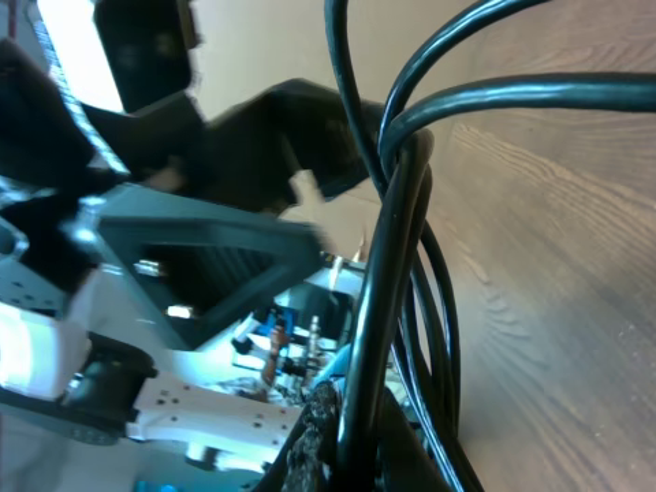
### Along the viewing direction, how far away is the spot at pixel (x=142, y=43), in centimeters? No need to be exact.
It's roughly 17 cm from the lens.

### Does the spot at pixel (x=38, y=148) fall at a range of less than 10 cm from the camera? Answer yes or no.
no

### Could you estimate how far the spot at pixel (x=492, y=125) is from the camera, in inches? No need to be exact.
Around 27 in.

